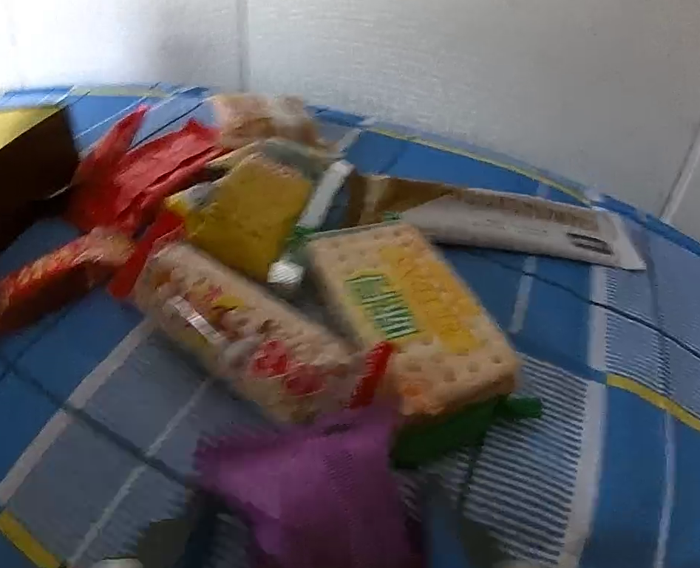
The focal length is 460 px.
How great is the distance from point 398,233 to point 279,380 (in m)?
0.078

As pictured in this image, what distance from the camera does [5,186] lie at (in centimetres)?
19.1

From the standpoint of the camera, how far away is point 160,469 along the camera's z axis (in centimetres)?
11.9

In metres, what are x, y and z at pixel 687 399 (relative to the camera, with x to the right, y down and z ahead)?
(0.147, 0.042, 0.152)

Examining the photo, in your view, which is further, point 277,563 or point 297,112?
point 297,112

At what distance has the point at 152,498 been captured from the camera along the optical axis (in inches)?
4.41

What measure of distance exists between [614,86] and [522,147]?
0.093 m

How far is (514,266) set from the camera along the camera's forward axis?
202 mm

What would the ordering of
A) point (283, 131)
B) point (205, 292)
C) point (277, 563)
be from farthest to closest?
point (283, 131), point (205, 292), point (277, 563)

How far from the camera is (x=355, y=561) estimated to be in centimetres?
8.9

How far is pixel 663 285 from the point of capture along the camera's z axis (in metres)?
0.208

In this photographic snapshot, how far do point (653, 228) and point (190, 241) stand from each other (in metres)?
0.278

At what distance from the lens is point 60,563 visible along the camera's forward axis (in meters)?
0.092

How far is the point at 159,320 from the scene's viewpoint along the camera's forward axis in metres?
0.153

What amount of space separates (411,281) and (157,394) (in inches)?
3.72

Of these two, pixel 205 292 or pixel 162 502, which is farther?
pixel 205 292

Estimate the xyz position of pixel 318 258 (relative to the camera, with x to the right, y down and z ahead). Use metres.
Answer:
(-0.011, -0.009, 0.162)
